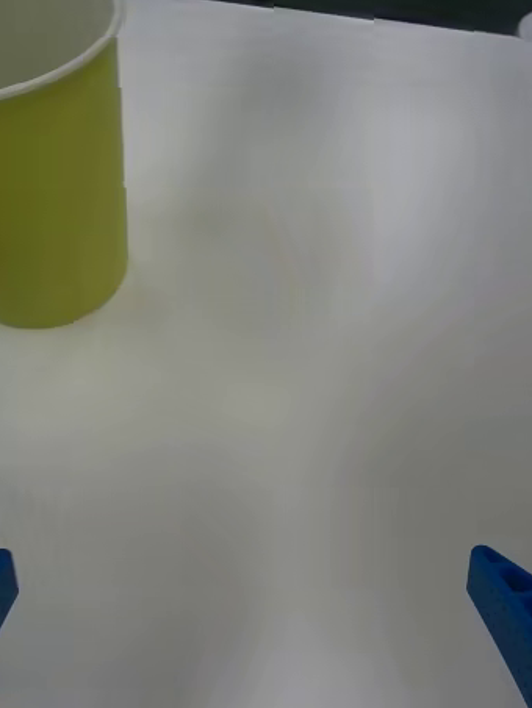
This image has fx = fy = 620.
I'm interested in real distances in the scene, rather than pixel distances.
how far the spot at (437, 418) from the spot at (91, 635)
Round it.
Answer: My estimate is 0.31 m.
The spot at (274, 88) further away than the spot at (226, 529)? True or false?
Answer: True
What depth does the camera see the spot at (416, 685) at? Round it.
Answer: Estimated at 0.38 m.
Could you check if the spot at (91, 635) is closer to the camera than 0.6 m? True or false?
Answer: True
